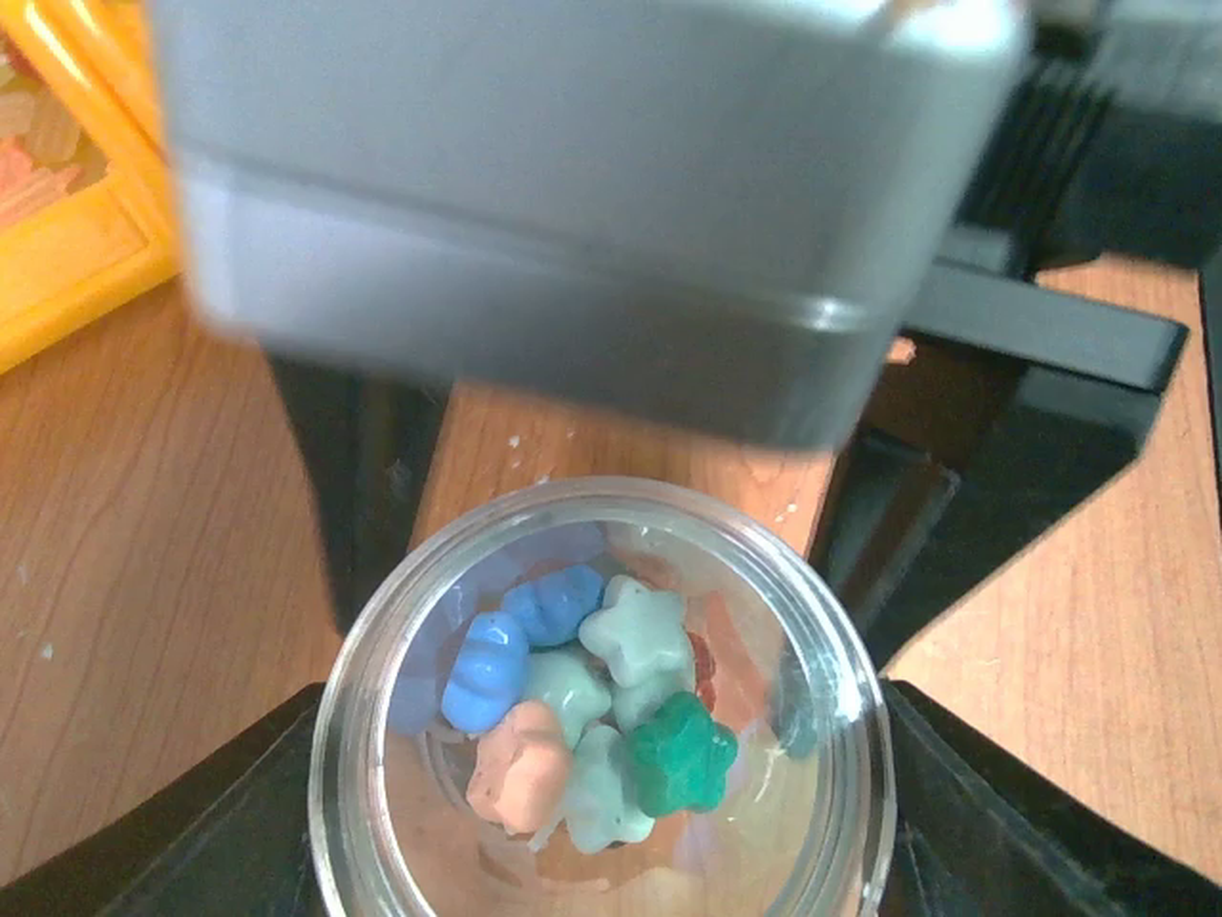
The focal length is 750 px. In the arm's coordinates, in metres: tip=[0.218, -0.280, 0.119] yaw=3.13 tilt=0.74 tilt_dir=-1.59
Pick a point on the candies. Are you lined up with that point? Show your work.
Candies: pixel (575, 717)
Spot straight below the gripper: (607, 718)
Offset right in the image ≈ -0.007 m
Offset up in the image ≈ 0.000 m
Image right, in the arm's axes = (cos(yaw), sin(yaw)) = (cos(3.13), sin(3.13)) = (-1.000, 0.012)
Image up, in the arm's axes = (-sin(yaw), cos(yaw)) = (-0.012, -1.000)
Move = offset right * image right + offset up * image up = -0.007 * (-1.000, 0.012) + 0.000 * (-0.012, -1.000) = (0.007, 0.000) m
Target = tip + move = (0.218, -0.280) + (0.007, 0.000) = (0.225, -0.280) m
Distance to move = sqrt(0.007^2 + 0.000^2) = 0.007 m
Lined up (within 0.02 m)? 0.007 < 0.02, so yes
